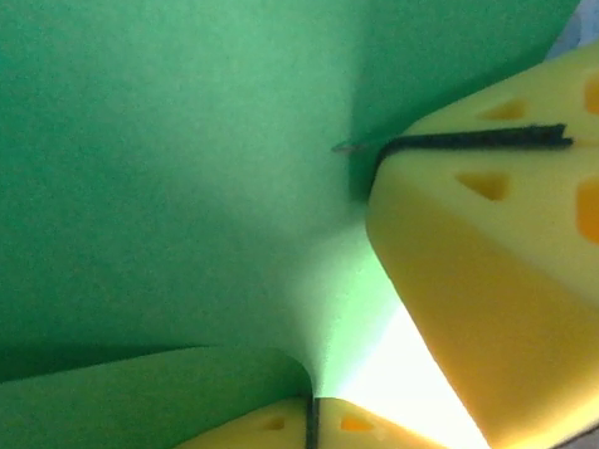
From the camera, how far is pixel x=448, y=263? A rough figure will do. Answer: Depth: 6 centimeters.
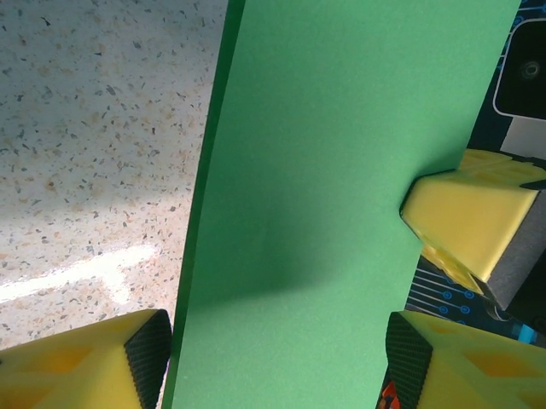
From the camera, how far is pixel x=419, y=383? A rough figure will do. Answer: Depth: 7 centimeters.
